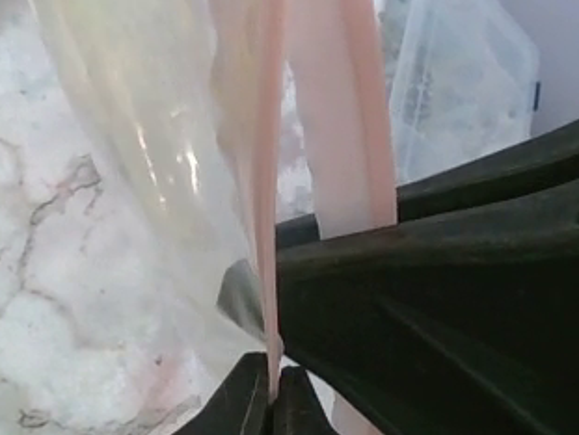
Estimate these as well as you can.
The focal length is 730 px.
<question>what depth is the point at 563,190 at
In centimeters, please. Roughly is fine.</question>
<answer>About 11 centimeters.</answer>
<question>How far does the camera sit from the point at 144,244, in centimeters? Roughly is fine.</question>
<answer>About 37 centimeters.</answer>
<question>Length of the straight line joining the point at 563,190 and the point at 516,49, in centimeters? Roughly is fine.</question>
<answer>About 49 centimeters.</answer>
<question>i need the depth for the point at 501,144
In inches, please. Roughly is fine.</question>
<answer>About 21 inches.</answer>
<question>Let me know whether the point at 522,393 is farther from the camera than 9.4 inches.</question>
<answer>No.</answer>
